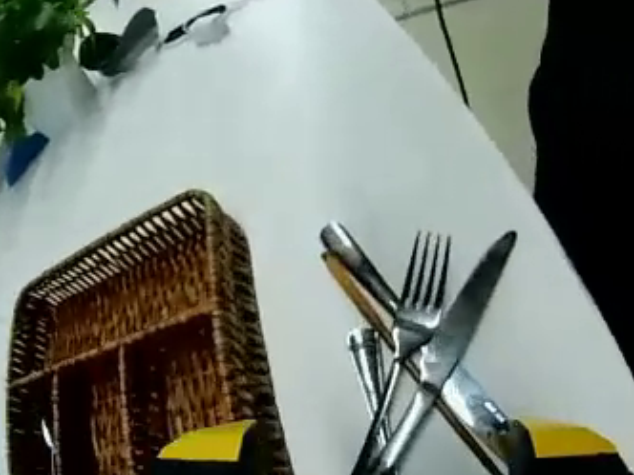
Can you measure the point at column 161, row 357 to the point at column 117, row 20, in metres? 1.063 meters
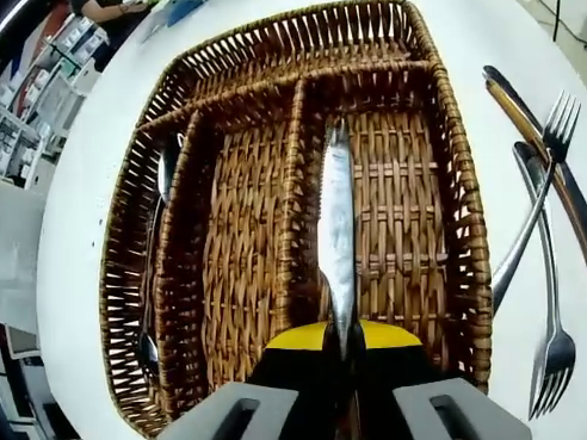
Can you measure the point at column 218, row 123 to the point at column 308, row 335, in metres? 0.164 meters
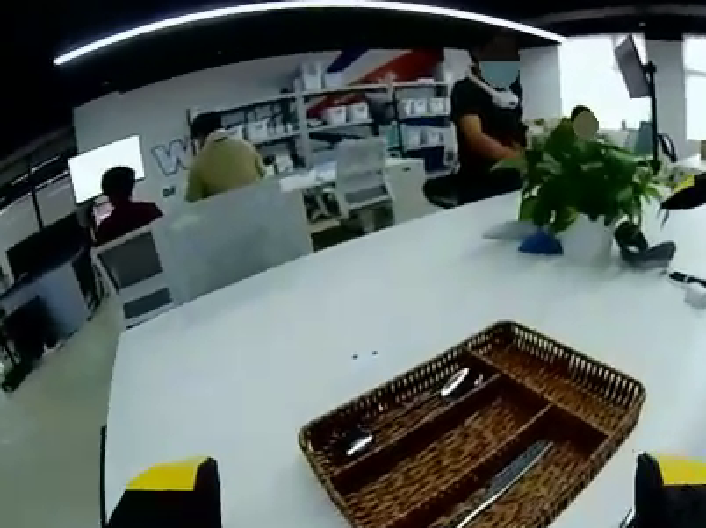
Can you measure the point at column 343, row 197 to the point at column 425, row 132, in metres? 2.934 meters
